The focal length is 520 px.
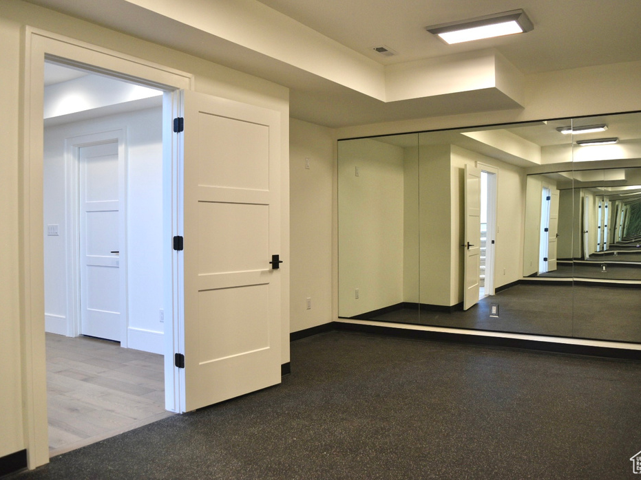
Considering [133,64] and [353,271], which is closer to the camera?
[133,64]

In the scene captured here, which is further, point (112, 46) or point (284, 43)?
point (284, 43)

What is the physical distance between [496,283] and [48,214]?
4.99 meters

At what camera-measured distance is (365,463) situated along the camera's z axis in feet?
8.63

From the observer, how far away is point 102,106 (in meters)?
4.90

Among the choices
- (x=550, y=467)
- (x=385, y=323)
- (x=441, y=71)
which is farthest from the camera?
(x=385, y=323)

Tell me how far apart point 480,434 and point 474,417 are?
0.88ft

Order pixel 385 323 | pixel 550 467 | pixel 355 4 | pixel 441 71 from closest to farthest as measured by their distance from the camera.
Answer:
pixel 550 467 → pixel 355 4 → pixel 441 71 → pixel 385 323

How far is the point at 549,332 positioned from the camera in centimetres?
491

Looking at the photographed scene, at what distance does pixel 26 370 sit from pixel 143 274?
97.9 inches

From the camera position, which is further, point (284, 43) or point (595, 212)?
point (595, 212)

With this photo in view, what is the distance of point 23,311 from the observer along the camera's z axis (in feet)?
8.33

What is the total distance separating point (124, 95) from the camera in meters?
4.69

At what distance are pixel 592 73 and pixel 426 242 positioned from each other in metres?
2.19

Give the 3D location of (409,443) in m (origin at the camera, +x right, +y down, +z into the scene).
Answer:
(0.49, 1.13, 2.87)

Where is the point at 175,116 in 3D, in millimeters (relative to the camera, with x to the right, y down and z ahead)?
(-936, -799, 3329)

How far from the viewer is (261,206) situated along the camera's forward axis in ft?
12.5

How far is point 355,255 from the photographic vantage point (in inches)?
232

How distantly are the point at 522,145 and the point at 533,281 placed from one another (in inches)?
51.3

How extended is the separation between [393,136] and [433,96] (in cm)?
113

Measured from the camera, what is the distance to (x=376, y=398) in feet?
11.9

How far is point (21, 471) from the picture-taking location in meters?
2.51

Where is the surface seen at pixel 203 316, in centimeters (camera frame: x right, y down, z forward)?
(-78, 51, 342)
